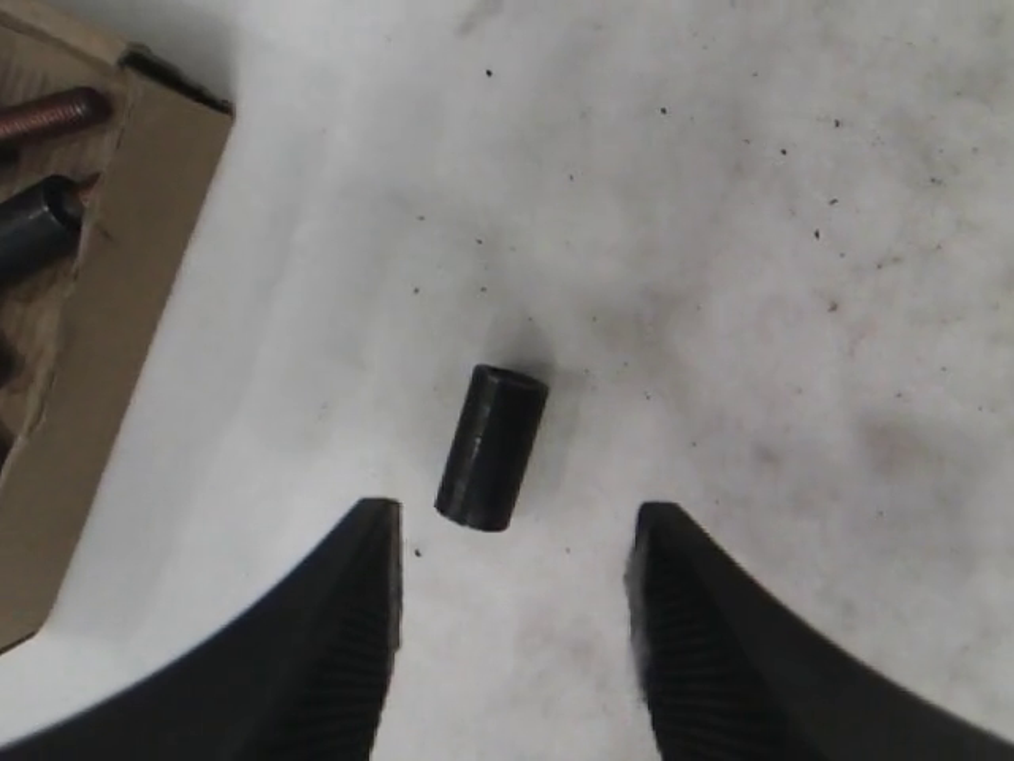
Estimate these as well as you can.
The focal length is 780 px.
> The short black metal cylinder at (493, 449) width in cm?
1.8 centimetres
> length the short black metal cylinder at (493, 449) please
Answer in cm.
3.6 centimetres
